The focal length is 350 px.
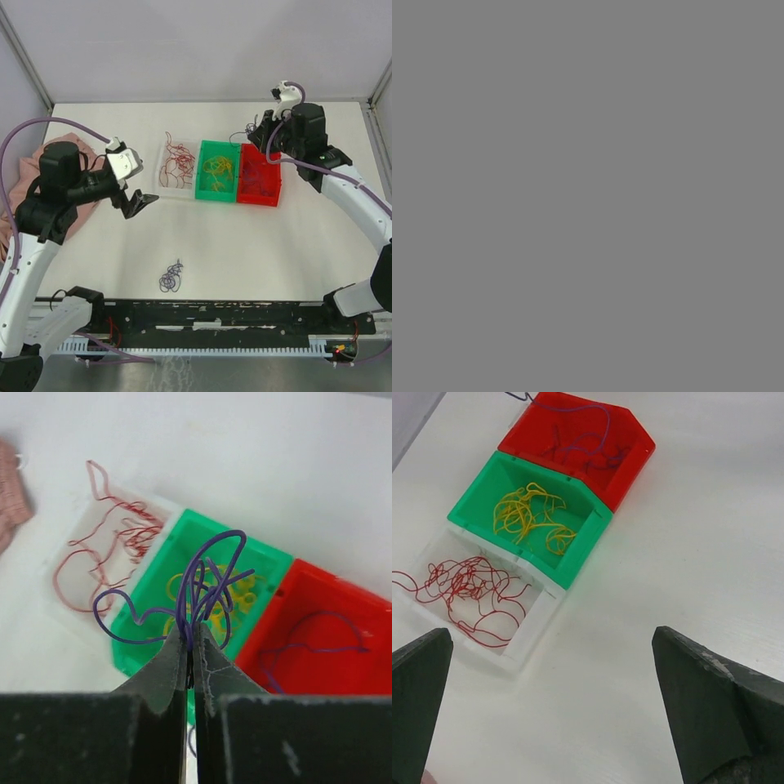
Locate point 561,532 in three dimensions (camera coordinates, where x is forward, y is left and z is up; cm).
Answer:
(50.0, 3.9, 7.9)

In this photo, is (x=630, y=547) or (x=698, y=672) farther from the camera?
(x=630, y=547)

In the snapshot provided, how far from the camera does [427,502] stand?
0.57m

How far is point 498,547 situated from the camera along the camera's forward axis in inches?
16.59

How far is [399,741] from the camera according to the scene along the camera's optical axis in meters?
0.09

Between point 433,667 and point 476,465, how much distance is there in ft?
1.74

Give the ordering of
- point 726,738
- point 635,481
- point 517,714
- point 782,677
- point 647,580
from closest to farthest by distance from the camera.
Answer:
point 726,738, point 782,677, point 517,714, point 647,580, point 635,481

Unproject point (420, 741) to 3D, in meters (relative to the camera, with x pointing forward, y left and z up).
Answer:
(0.109, 0.055, -0.050)

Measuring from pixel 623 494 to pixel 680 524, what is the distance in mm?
86

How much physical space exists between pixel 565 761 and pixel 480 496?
1.155 ft

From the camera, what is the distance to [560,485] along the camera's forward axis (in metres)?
0.45

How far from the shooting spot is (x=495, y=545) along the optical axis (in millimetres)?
423

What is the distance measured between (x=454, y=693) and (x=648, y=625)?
264 mm

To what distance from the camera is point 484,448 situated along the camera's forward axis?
589 millimetres

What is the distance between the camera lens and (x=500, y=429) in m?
0.60

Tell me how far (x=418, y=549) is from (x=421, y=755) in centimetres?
49.1

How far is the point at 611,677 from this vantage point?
0.42m

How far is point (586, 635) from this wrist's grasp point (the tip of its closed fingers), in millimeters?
301

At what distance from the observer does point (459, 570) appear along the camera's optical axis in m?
0.48

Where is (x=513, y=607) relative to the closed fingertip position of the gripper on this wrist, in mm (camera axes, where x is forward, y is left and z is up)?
(324, 86, -7)

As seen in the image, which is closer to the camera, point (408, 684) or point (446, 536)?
point (408, 684)

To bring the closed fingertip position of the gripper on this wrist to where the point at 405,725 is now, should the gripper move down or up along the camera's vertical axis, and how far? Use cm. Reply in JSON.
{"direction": "down", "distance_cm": 2.1}

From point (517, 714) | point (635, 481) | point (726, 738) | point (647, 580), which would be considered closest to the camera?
point (726, 738)

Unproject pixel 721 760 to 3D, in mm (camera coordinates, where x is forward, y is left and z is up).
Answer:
(92, -34, -44)

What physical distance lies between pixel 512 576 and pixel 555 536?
0.08 meters

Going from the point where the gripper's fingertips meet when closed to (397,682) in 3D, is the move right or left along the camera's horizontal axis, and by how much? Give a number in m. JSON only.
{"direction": "left", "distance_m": 0.037}

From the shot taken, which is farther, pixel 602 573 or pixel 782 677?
pixel 602 573
